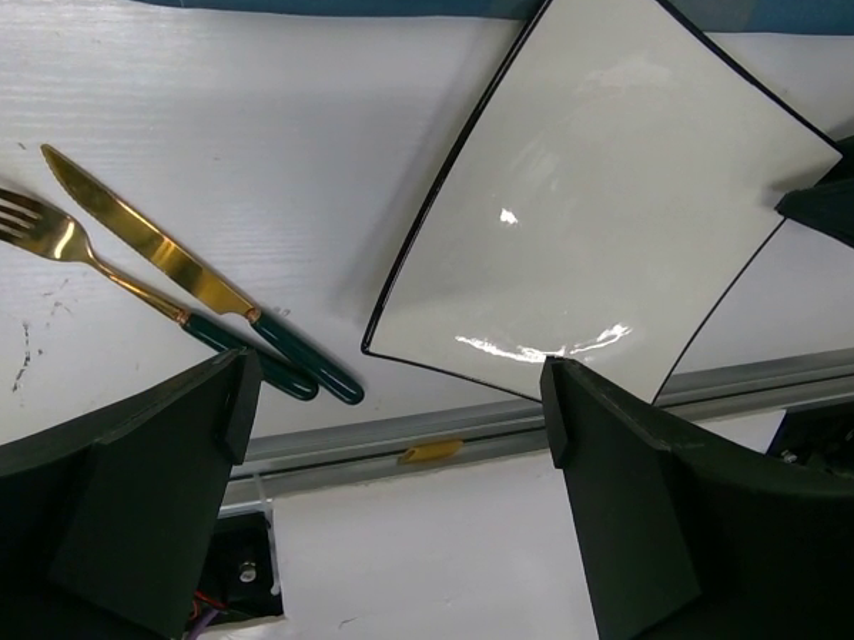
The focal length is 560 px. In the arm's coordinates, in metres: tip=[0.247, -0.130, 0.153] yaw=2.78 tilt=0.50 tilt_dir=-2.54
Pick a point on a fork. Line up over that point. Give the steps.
Fork: pixel (27, 223)
Going straight down, the gripper lands at: (320, 206)
Gap right in the image ≈ -0.125 m
Gap up in the image ≈ 0.004 m
Image right, in the arm's axes = (cos(yaw), sin(yaw)) = (cos(2.78), sin(2.78)) = (-0.935, 0.354)
Image up, in the arm's axes = (-sin(yaw), cos(yaw)) = (-0.354, -0.935)
Move = gap right × image right + gap up × image up = -0.125 × (-0.935, 0.354) + 0.004 × (-0.354, -0.935) = (0.115, -0.048) m
New position = tip + move = (0.247, -0.130) + (0.115, -0.048) = (0.362, -0.178) m
Distance to move = √(0.115² + (-0.048)²) = 0.125 m
Lined up before moving (within 0.02 m)? 0.125 ≥ 0.02, so no
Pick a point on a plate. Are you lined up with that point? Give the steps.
Plate: pixel (616, 170)
Going straight down, the gripper lands at: (320, 206)
Gap right in the image ≈ 0.163 m
Gap up in the image ≈ 0.008 m
Image right, in the arm's axes = (cos(yaw), sin(yaw)) = (cos(2.78), sin(2.78)) = (-0.935, 0.354)
Image up, in the arm's axes = (-sin(yaw), cos(yaw)) = (-0.354, -0.935)
Move = gap right × image right + gap up × image up = 0.163 × (-0.935, 0.354) + 0.008 × (-0.354, -0.935) = (-0.155, 0.050) m
New position = tip + move = (0.247, -0.130) + (-0.155, 0.050) = (0.092, -0.080) m
Distance to move = √((-0.155)² + 0.050²) = 0.163 m
Lined up (within 0.02 m)? 0.163 ≥ 0.02, so no
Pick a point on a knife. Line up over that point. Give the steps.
Knife: pixel (120, 218)
Going straight down, the gripper lands at: (320, 206)
Gap right in the image ≈ -0.089 m
Gap up in the image ≈ 0.002 m
Image right, in the arm's axes = (cos(yaw), sin(yaw)) = (cos(2.78), sin(2.78)) = (-0.935, 0.354)
Image up, in the arm's axes = (-sin(yaw), cos(yaw)) = (-0.354, -0.935)
Move = gap right × image right + gap up × image up = -0.089 × (-0.935, 0.354) + 0.002 × (-0.354, -0.935) = (0.083, -0.033) m
New position = tip + move = (0.247, -0.130) + (0.083, -0.033) = (0.330, -0.163) m
Distance to move = √(0.083² + (-0.033)²) = 0.089 m
Lined up before moving (within 0.02 m)? 0.089 ≥ 0.02, so no
